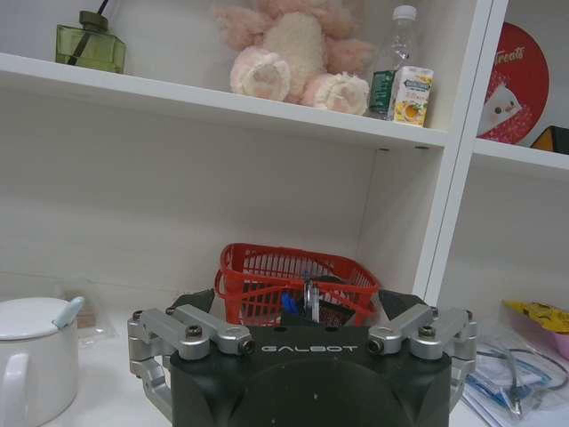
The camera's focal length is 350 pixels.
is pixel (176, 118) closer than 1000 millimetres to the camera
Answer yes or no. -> yes
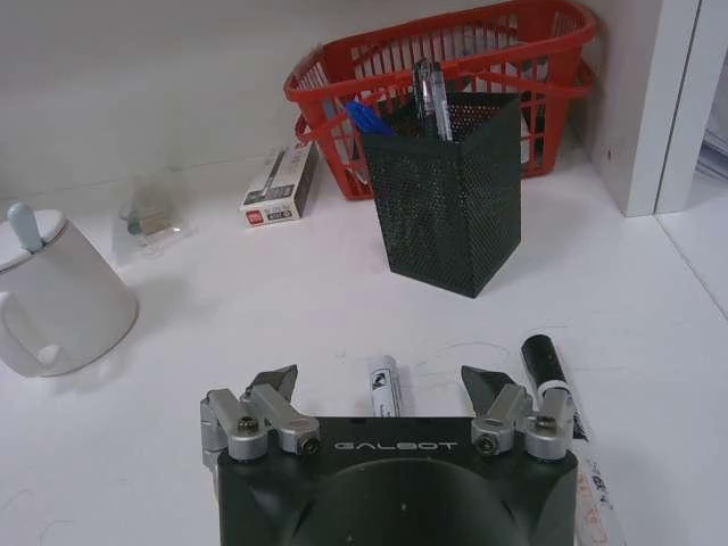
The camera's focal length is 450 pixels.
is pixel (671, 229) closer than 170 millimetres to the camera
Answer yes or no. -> no
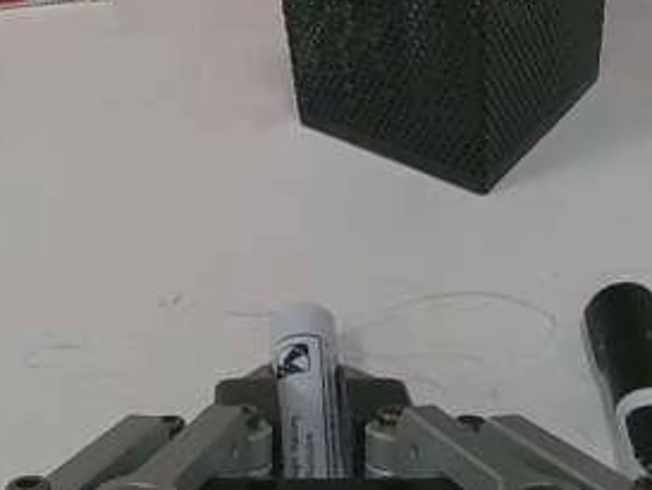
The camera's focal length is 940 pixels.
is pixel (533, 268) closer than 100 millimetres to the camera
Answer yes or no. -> no
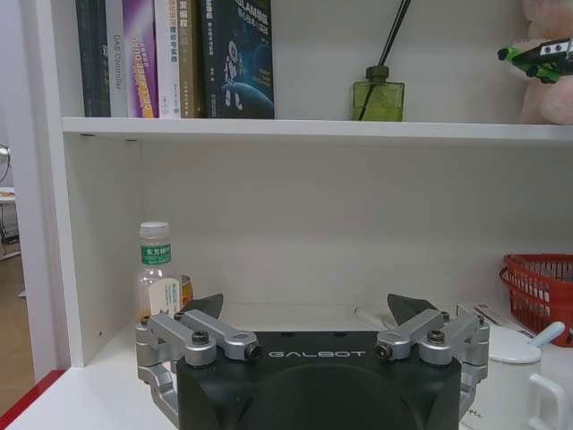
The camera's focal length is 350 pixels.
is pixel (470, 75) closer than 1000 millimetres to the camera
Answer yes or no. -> yes
